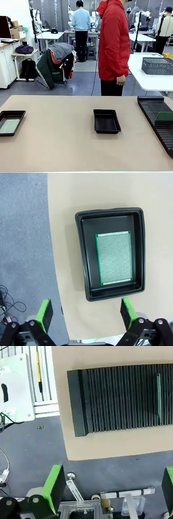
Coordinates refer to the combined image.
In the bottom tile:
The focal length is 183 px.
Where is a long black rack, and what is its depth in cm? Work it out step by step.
Position in the image: (116, 399)
Endpoints: (147, 364), (154, 426)
Apparent size = √((154 − 147)² + (426 − 364)²) = 62 px
Real size ≈ 17.9 cm
Depth = focal length × real size / apparent size = 183 × 17.9 / 62 = 52.8 cm
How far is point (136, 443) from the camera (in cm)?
55.4
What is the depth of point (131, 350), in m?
0.48
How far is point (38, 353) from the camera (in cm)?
58.6
